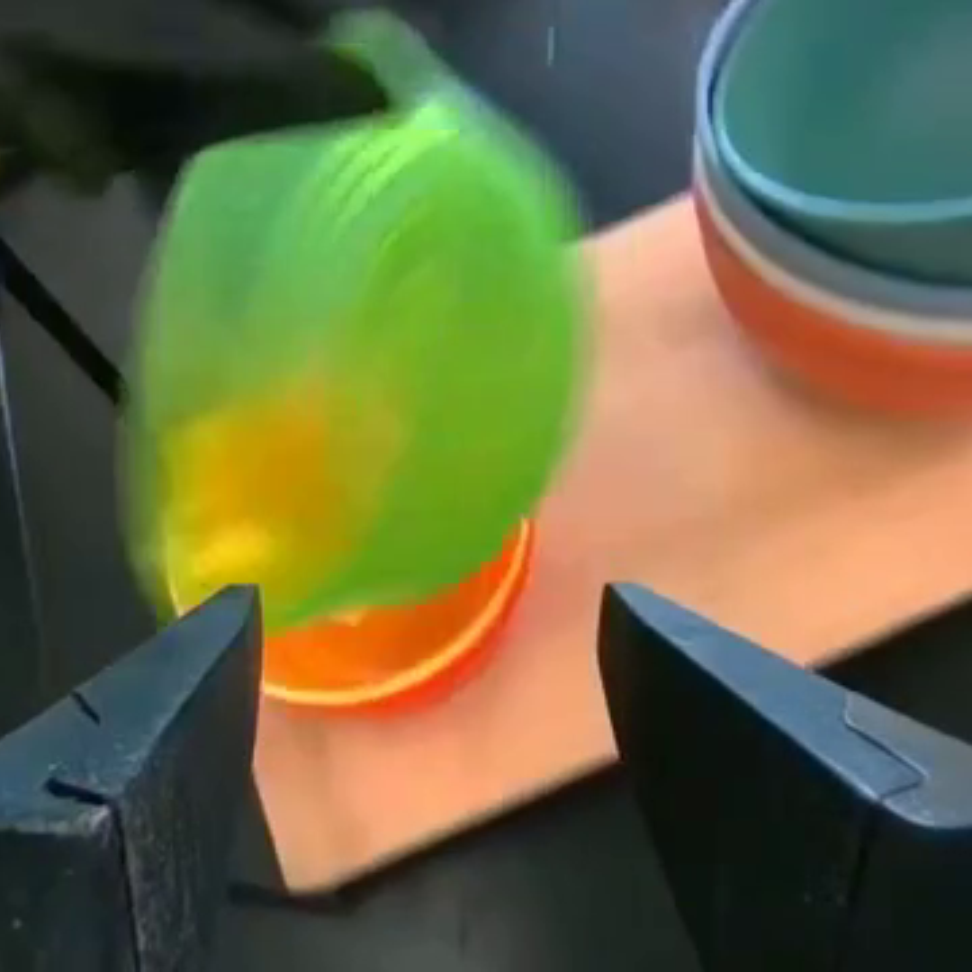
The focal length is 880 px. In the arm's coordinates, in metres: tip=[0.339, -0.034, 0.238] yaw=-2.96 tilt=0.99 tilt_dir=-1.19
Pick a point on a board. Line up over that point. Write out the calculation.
Board: pixel (700, 514)
Where the gripper would land: (601, 918)
Error right in the image ~ 0.056 m
Error up in the image ~ 0.121 m
Image right, in the arm's axes = (cos(yaw), sin(yaw)) = (cos(-2.96), sin(-2.96)) = (-0.984, -0.181)
Image up, in the arm's axes = (-sin(yaw), cos(yaw)) = (0.181, -0.984)
Move = error right * image right + error up * image up = 0.056 * (-0.984, -0.181) + 0.121 * (0.181, -0.984) = (-0.033, -0.129) m
New position = tip + move = (0.339, -0.034) + (-0.033, -0.129) = (0.306, -0.163) m
Length of the move = sqrt((-0.033)**2 + (-0.129)**2) = 0.133 m
Lined up before moving (within 0.02 m)? 0.133 >= 0.02, so no
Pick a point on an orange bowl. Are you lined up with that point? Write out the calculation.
Orange bowl: pixel (400, 643)
Where the gripper would land: (601, 918)
Error right in the image ~ -0.052 m
Error up in the image ~ 0.079 m
Image right, in the arm's axes = (cos(yaw), sin(yaw)) = (cos(-2.96), sin(-2.96)) = (-0.984, -0.181)
Image up, in the arm's axes = (-sin(yaw), cos(yaw)) = (0.181, -0.984)
Move = error right * image right + error up * image up = -0.052 * (-0.984, -0.181) + 0.079 * (0.181, -0.984) = (0.065, -0.068) m
New position = tip + move = (0.339, -0.034) + (0.065, -0.068) = (0.404, -0.102) m
Length of the move = sqrt(0.065**2 + (-0.068)**2) = 0.094 m
Lined up (within 0.02 m)? 0.094 >= 0.02, so no
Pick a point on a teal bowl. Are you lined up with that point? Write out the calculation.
Teal bowl: pixel (967, 147)
Where the gripper would land: (601, 918)
Error right in the image ~ 0.148 m
Error up in the image ~ 0.190 m
Image right, in the arm's axes = (cos(yaw), sin(yaw)) = (cos(-2.96), sin(-2.96)) = (-0.984, -0.181)
Image up, in the arm's axes = (-sin(yaw), cos(yaw)) = (0.181, -0.984)
Move = error right * image right + error up * image up = 0.148 * (-0.984, -0.181) + 0.190 * (0.181, -0.984) = (-0.111, -0.214) m
New position = tip + move = (0.339, -0.034) + (-0.111, -0.214) = (0.228, -0.248) m
Length of the move = sqrt((-0.111)**2 + (-0.214)**2) = 0.241 m
Lined up (within 0.02 m)? 0.241 >= 0.02, so no
